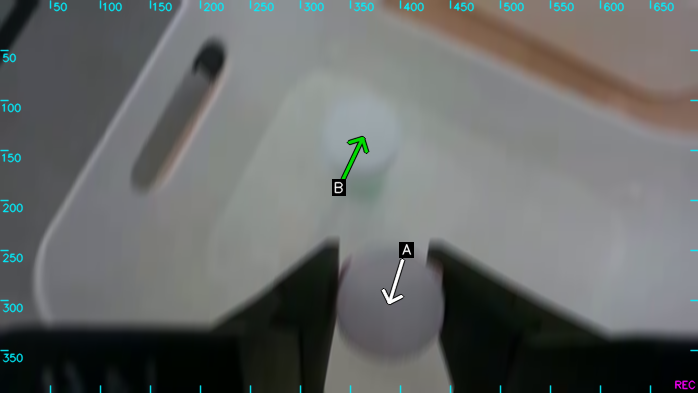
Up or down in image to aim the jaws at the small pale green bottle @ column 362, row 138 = up
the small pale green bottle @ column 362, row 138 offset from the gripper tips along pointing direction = 1.6 cm
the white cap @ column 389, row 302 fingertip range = 2.5 cm
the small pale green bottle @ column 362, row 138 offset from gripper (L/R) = left 0.7 cm
